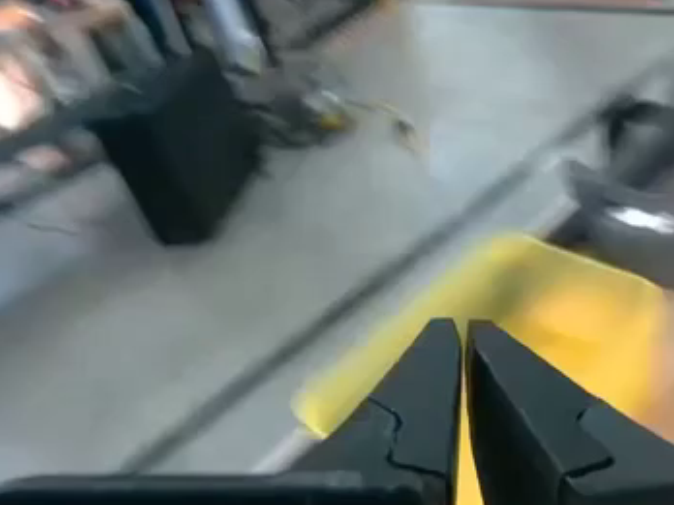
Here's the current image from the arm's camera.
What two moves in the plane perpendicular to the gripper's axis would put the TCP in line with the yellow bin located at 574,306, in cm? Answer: 9.9 right, 12.6 down
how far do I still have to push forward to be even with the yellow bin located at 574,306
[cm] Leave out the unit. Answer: 27.0
